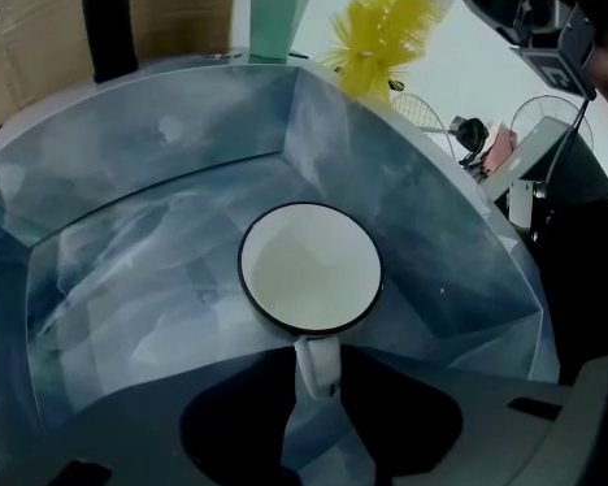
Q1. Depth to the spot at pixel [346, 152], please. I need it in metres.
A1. 0.192 m

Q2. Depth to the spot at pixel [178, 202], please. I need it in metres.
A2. 0.215 m

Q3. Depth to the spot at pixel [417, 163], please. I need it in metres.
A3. 0.134 m

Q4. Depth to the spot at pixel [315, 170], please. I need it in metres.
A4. 0.246 m

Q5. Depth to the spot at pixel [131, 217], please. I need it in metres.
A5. 0.193 m

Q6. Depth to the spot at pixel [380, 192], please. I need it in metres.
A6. 0.176 m

